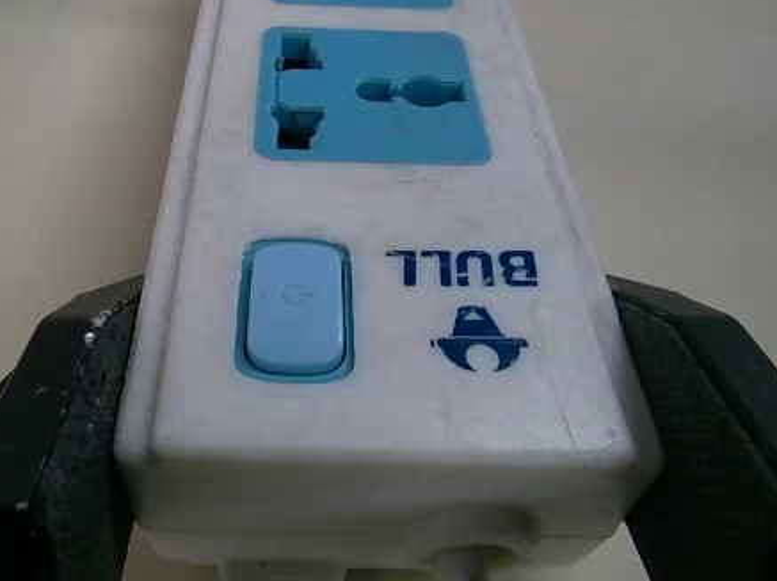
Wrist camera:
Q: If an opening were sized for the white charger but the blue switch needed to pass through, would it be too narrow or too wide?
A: Too wide
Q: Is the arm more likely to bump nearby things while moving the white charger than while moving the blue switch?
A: Yes
